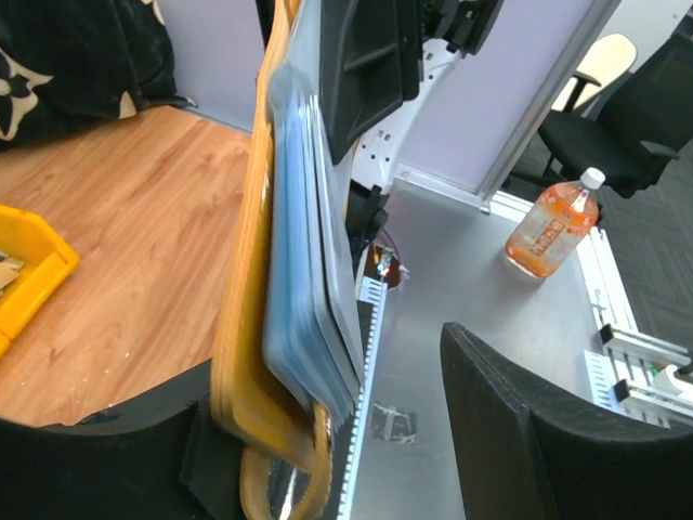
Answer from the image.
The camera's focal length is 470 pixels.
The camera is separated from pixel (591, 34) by 27.9 inches.
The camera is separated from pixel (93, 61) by 26.2 inches.
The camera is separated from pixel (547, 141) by 88.2 inches.
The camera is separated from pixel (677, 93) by 83.7 inches.
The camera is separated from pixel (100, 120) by 29.3 inches.
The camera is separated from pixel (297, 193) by 3.5 inches.
